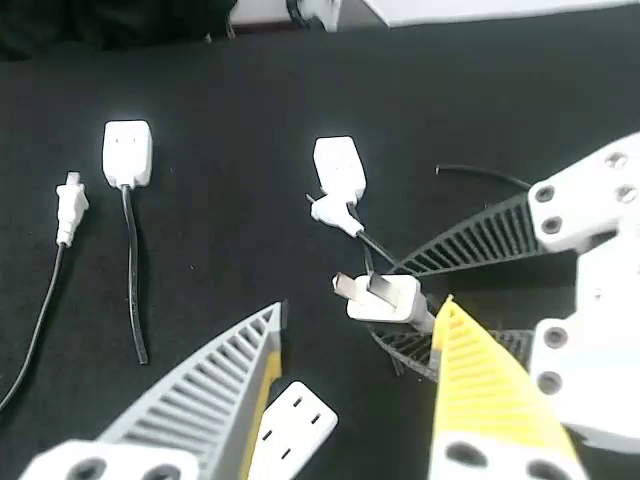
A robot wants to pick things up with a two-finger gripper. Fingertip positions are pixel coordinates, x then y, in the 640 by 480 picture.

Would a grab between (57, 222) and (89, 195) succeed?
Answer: No

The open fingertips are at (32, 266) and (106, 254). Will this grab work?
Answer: No

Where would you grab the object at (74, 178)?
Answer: [[44, 222], [101, 217]]

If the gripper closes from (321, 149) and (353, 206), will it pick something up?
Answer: No

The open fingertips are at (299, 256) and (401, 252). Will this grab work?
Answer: No

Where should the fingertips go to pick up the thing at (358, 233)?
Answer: [[291, 201], [381, 189]]

